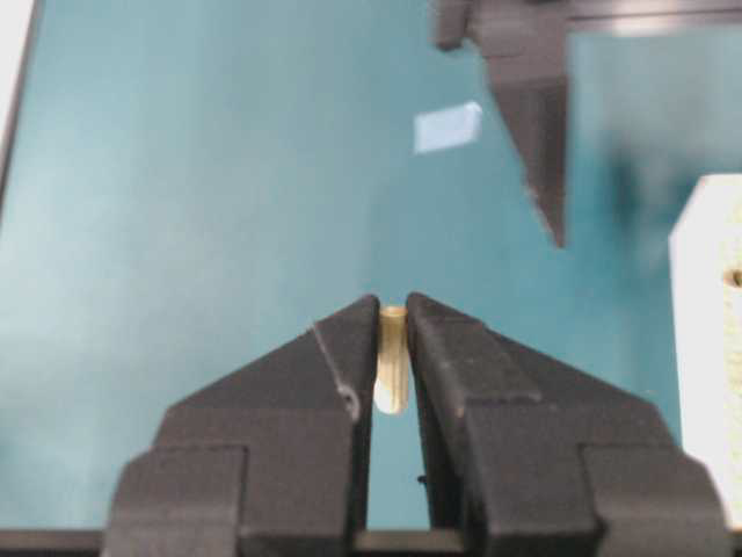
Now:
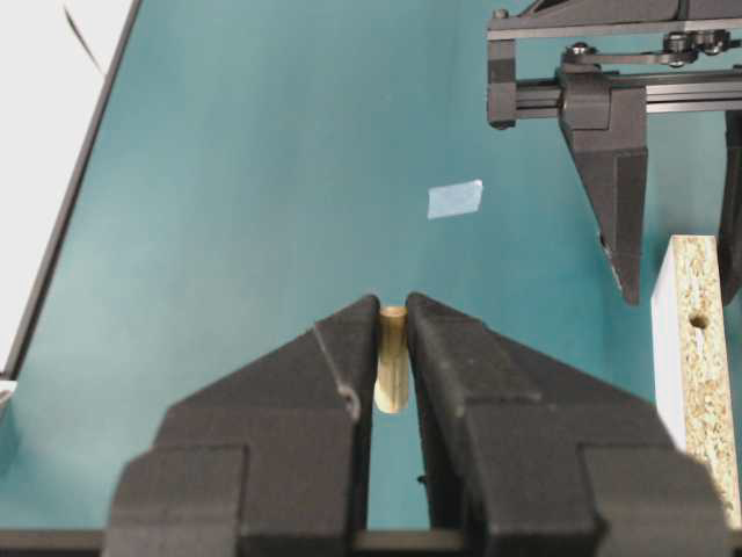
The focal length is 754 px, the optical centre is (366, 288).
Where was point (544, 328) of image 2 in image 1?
[555, 275]
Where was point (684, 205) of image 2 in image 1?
[702, 121]
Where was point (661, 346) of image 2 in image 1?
[690, 294]
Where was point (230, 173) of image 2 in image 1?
[184, 107]
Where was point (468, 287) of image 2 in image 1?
[468, 231]
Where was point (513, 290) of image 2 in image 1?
[518, 232]
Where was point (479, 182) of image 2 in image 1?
[473, 106]
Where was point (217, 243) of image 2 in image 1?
[179, 191]
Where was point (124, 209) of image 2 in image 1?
[68, 155]
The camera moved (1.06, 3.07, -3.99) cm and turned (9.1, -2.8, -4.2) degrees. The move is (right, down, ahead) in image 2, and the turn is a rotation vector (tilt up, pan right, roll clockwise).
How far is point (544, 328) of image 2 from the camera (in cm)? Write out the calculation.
In image 1: (555, 275)
Lens distortion: small
Corrected for the turn = (555, 275) rotated by (-9.1, 2.8, 4.2) degrees = (593, 412)
Disparity in y = 412 - 328 = 84 px
Pixels from centre = 412 - 288 = 124 px
Depth = (focal length · move down - pixels from centre · move ahead) / disparity = (754 · 3.07 - 124 · (-3.99)) / 84 = (2314.78 - (-494.76)) / 84 = 2809.54 / 84 = 33.4 cm
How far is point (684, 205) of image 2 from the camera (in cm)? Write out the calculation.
In image 1: (702, 121)
Lens distortion: small
Corrected for the turn = (702, 121) rotated by (-9.1, 2.8, 4.2) degrees = (747, 267)
Disparity in x = 747 - 684 = 63 px
Pixels from centre = 747 - 366 = 381 px
Depth = (focal length · move right - pixels from centre · move ahead) / disparity = (754 · 1.06 - 381 · (-3.99)) / 63 = (799.24 - (-1520.19)) / 63 = 2319.43 / 63 = 36.8 cm
